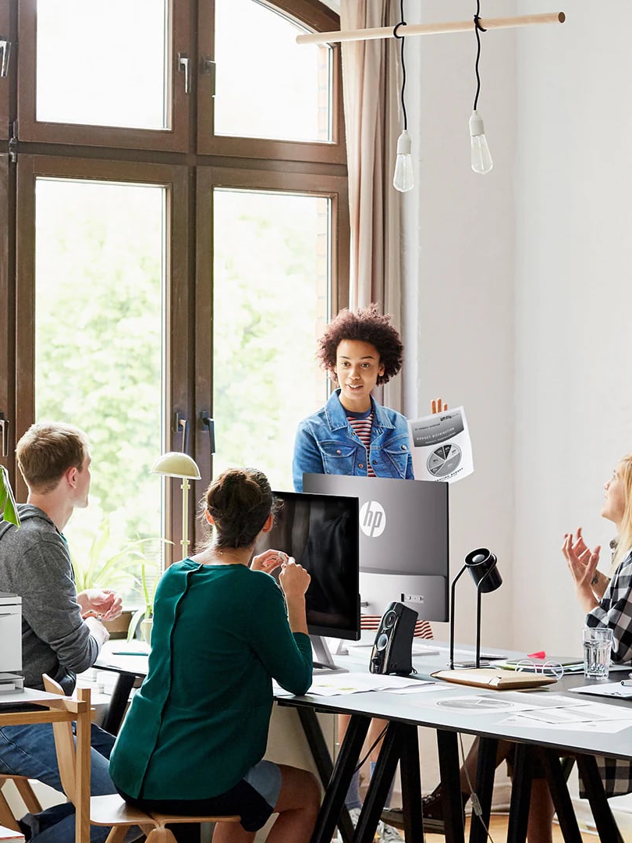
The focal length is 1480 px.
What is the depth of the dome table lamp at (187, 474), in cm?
441.4
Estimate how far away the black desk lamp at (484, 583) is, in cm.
377.1
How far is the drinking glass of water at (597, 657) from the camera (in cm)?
375.6
